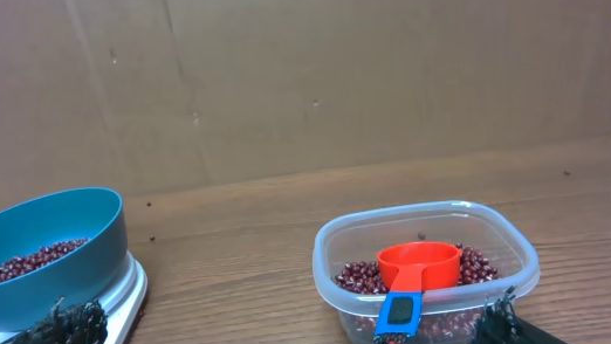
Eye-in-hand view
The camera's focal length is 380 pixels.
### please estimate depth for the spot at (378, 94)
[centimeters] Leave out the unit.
58.4

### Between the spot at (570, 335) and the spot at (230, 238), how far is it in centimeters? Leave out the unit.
35.3

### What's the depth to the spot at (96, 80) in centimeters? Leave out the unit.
57.0

